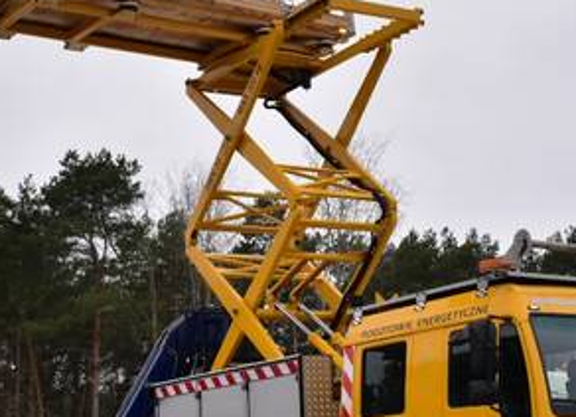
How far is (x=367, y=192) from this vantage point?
46.8 ft

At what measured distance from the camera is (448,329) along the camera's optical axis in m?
10.2

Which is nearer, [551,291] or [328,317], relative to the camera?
[551,291]

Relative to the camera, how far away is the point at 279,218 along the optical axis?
15.0 meters

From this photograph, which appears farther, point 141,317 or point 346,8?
point 141,317

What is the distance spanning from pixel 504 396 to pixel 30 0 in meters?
7.01

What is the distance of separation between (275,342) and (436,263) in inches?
1840

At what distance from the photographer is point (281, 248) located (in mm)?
13266

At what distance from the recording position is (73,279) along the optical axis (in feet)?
182

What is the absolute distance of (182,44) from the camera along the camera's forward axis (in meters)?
15.0

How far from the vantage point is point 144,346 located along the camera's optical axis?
54717mm

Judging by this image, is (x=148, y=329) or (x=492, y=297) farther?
(x=148, y=329)

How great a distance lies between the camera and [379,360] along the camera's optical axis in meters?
10.9

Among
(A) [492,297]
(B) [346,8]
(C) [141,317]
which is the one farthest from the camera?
(C) [141,317]

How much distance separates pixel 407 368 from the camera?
10.5 meters

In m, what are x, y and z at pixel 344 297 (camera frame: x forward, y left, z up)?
(13.79, -0.63, -0.99)

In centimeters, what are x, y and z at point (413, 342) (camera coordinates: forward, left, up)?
(1053, -107, -114)

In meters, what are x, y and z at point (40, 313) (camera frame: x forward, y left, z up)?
(55.50, 10.94, -4.64)

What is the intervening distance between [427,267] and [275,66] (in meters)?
44.4

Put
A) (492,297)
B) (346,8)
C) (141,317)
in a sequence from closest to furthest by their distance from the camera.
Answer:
(492,297), (346,8), (141,317)

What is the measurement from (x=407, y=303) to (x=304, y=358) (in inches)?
56.0

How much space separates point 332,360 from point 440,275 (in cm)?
4754

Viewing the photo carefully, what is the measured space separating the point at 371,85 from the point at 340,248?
2345 cm
